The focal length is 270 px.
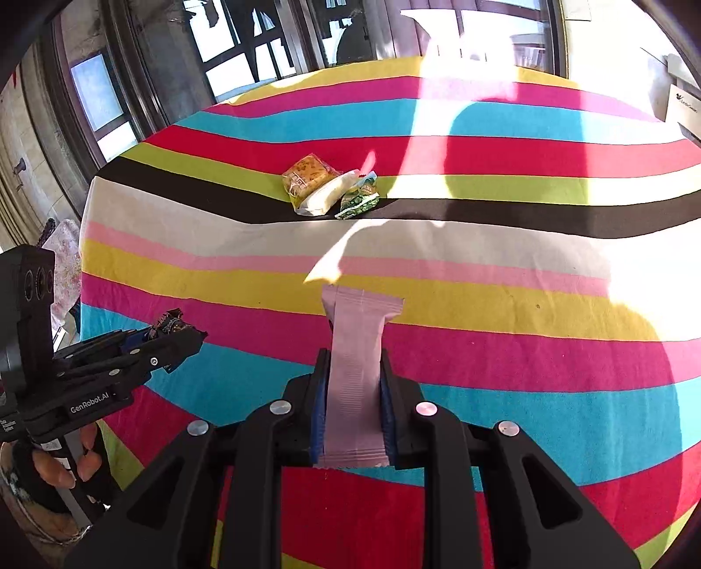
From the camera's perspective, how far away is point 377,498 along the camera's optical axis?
118mm

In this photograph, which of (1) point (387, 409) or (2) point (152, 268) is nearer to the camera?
(1) point (387, 409)

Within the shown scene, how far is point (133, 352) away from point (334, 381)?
0.12 metres

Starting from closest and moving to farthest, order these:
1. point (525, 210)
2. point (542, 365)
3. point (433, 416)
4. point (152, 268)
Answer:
1. point (433, 416)
2. point (542, 365)
3. point (525, 210)
4. point (152, 268)

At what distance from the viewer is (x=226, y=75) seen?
1.60m

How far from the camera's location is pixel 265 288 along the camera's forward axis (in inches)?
9.70

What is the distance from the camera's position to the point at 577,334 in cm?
15.0

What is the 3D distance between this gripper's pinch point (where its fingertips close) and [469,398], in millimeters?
79

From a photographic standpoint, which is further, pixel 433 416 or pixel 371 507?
pixel 371 507

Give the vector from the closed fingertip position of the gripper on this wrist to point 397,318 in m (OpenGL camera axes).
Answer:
(0.032, 0.016, -0.068)

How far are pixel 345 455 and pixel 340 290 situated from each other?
8.0 cm

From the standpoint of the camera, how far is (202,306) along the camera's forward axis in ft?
0.82

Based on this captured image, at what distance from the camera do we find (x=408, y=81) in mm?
302

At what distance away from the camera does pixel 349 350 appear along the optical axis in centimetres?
11.3

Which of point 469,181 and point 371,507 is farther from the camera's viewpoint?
point 469,181

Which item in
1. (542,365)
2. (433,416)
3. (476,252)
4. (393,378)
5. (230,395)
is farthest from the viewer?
(476,252)

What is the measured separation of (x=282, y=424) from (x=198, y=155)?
0.40 metres

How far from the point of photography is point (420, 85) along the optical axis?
30.0cm

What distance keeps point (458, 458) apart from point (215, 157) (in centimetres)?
43.4

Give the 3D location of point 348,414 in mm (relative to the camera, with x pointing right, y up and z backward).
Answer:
(-2, -47, -95)

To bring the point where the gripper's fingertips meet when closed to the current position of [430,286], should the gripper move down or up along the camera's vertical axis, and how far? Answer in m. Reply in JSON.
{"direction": "up", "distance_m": 0.040}

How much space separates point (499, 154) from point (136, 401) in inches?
19.72

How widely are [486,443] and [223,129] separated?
503mm

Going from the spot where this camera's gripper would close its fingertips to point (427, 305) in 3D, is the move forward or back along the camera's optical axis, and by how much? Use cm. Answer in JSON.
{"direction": "forward", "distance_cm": 7.0}

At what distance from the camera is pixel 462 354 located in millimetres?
166

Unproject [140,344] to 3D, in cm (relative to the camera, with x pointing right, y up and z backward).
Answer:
(-13.0, -3.3, -12.6)

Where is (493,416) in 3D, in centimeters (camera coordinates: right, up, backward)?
(8.5, -7.6, -13.5)
